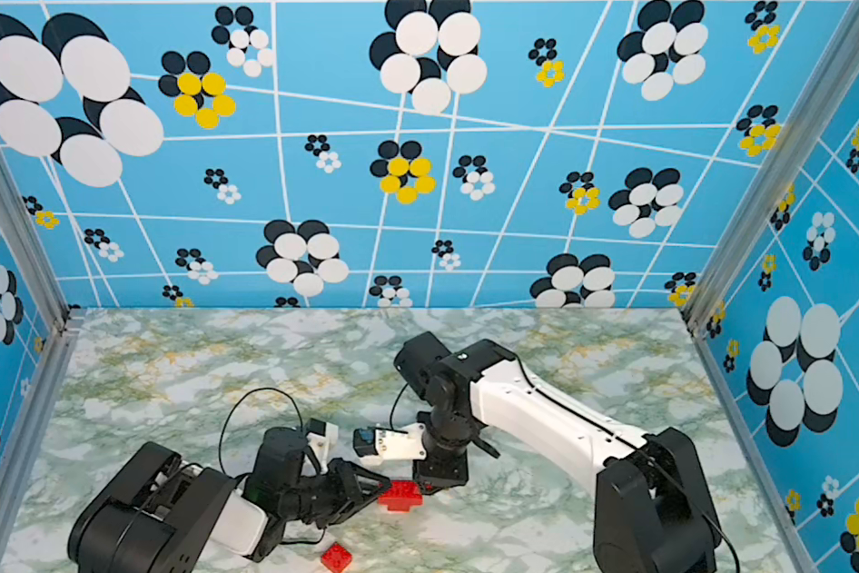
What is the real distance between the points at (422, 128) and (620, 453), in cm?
61.5
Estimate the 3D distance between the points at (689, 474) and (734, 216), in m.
0.733
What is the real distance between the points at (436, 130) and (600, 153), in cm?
25.9
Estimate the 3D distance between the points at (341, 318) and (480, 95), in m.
0.445
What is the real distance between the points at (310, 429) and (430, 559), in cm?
24.9
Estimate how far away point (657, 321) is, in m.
1.222
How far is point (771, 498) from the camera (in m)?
1.040
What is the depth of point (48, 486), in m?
1.007
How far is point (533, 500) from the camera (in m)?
0.988
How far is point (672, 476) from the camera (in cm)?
55.1
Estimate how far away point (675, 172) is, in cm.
104.4
